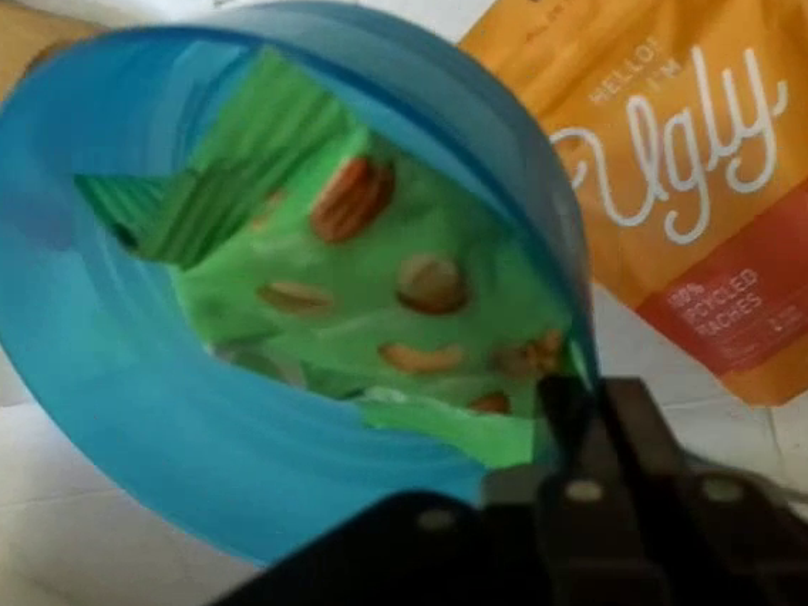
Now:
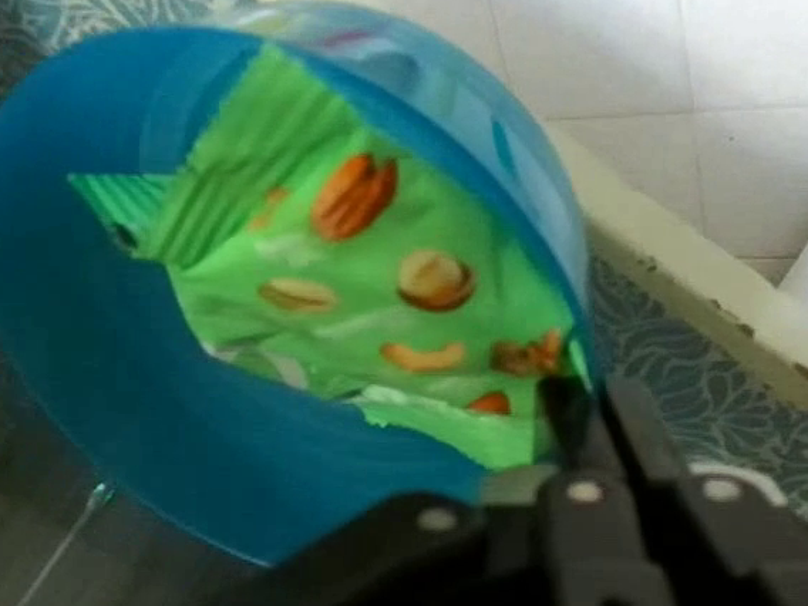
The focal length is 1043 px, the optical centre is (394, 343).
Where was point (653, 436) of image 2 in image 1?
on the gripper
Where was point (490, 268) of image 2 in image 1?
moved
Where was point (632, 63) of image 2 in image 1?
hidden
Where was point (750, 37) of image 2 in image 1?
hidden
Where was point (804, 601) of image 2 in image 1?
on the gripper
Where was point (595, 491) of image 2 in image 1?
on the gripper
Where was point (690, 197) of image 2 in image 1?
out of view
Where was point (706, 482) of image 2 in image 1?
on the gripper
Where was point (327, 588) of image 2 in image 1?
on the gripper
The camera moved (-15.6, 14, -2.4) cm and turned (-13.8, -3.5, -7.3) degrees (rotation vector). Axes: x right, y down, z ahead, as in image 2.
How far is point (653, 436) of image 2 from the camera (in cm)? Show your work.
Match in image 1: it moves with the camera, so can't triangulate
Estimated depth ≈ 14.6 cm
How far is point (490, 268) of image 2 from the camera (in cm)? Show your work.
Match in image 1: it moved, so can't triangulate
Estimated depth ≈ 17.1 cm
